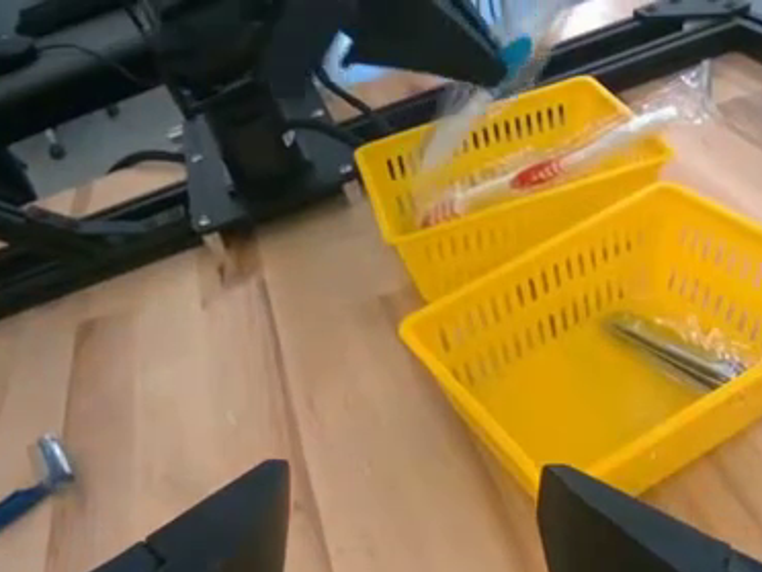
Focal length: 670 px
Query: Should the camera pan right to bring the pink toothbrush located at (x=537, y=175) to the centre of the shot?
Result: yes
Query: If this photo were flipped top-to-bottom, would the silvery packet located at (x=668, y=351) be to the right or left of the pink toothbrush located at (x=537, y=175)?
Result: right
